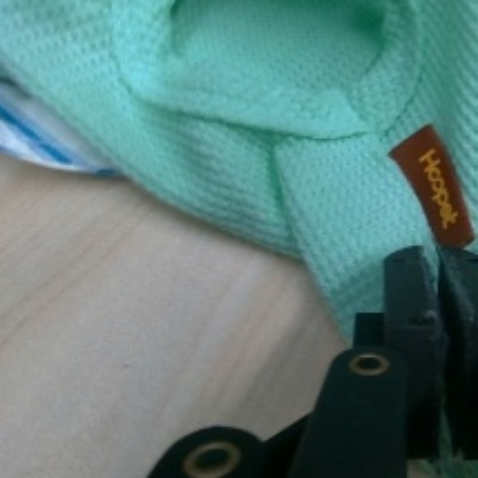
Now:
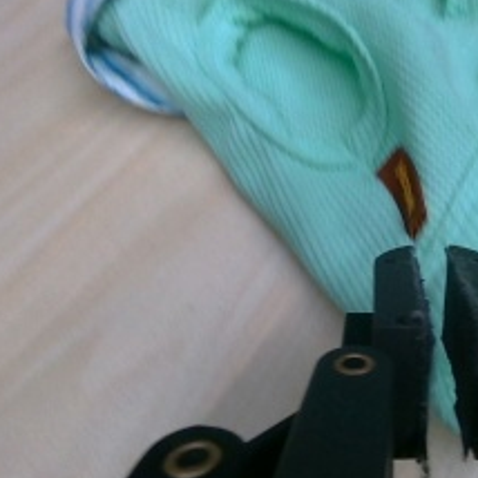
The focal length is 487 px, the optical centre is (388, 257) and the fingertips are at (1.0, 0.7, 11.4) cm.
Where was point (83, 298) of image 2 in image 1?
out of view
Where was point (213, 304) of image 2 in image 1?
[155, 360]
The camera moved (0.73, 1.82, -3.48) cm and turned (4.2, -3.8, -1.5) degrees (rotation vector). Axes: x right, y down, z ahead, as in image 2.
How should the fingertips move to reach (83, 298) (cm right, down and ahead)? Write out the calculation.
In image 1: out of view, so can't triangulate
Depth by eye ≈ 14.2 cm
Right of the camera = (x - centre x) * depth / focal length = (83 - 388) * 14.2 / 487 = -8.9 cm
Down from the camera = (y - centre y) * depth / focal length = (298 - 257) * 14.2 / 487 = 1.2 cm
Offset = (right, down, depth) - fingertips = (-8.9, 1.2, 14.2) - (1.0, 0.7, 11.4) = (-9.9, 0.5, 2.8) cm
If I closed now, would that point be between the fingertips? no
